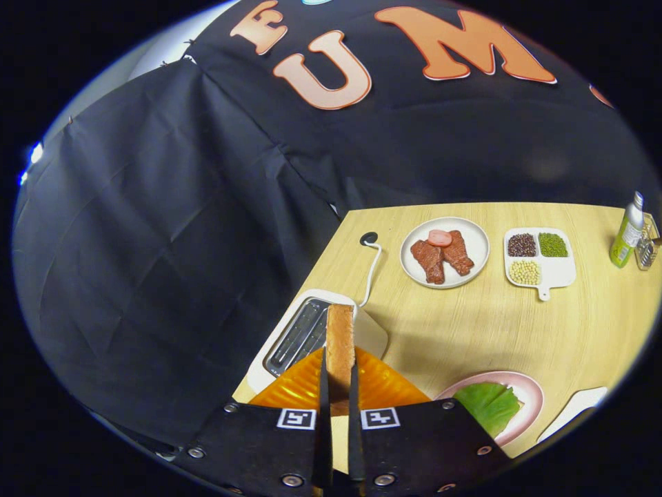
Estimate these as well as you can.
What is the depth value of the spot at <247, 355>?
80.1 centimetres
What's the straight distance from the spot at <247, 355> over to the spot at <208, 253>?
50.2 centimetres
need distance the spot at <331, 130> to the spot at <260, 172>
33.8 centimetres
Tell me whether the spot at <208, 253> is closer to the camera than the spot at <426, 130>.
No
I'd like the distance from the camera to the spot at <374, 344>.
32.6 centimetres
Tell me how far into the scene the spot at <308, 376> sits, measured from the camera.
10.0 centimetres
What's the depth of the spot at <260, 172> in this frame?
84.4 centimetres
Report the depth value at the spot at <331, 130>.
72.3 centimetres
